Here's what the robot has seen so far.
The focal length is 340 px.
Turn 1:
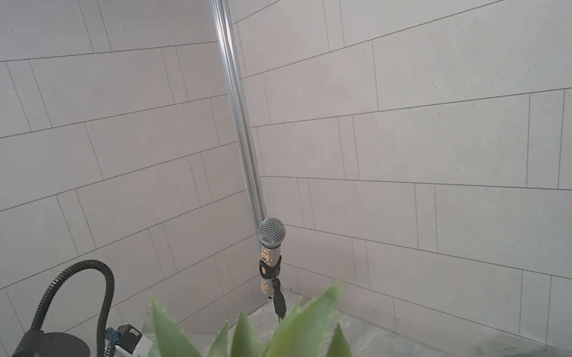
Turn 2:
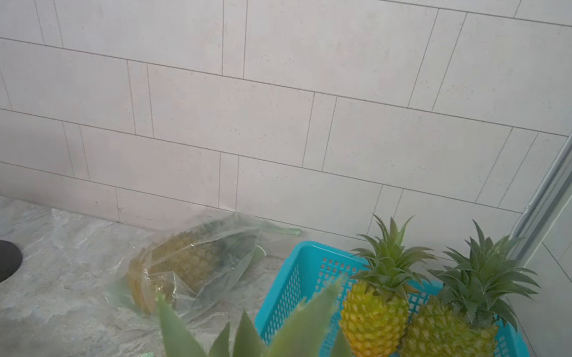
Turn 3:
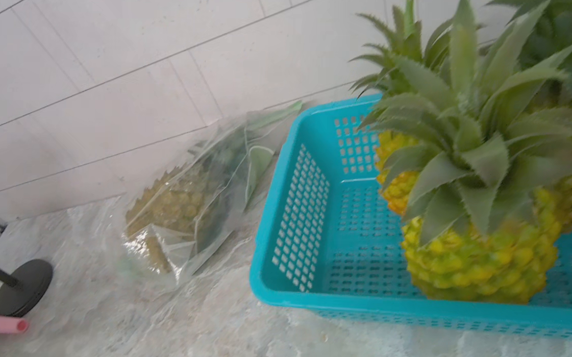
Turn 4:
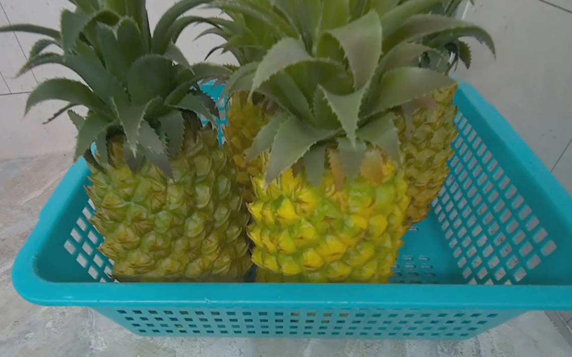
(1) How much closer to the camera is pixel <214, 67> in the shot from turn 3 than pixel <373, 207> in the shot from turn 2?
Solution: 14.0 cm.
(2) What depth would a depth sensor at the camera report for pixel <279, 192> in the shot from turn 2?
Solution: Around 67.8 cm.
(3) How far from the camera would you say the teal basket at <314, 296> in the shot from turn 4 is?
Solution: Around 18.2 cm.
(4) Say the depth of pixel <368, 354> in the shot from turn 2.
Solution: Around 51.2 cm.
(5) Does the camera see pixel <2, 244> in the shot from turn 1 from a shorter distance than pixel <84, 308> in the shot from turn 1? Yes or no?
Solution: Yes.
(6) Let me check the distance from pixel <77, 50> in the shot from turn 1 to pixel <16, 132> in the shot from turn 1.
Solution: Around 19.5 cm.
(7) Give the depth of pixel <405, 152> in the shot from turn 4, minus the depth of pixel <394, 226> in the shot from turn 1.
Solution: -44.6 cm.
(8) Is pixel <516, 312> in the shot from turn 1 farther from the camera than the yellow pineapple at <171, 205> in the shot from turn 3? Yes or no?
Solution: Yes.
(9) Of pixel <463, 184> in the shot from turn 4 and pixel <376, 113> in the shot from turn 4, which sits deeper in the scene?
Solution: Pixel <463, 184> in the shot from turn 4.
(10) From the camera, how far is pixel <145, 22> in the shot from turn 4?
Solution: Around 17.6 cm.
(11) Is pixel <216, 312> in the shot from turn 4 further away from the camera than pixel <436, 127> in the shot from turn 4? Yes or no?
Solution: No.
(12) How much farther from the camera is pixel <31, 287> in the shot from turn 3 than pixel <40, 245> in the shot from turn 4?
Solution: 36.7 cm.
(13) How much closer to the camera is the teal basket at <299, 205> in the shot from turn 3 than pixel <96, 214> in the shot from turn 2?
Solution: 36.0 cm.
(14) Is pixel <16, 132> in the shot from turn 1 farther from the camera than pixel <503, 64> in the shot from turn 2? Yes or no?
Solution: Yes.
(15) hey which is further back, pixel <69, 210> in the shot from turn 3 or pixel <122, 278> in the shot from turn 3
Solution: Pixel <69, 210> in the shot from turn 3.
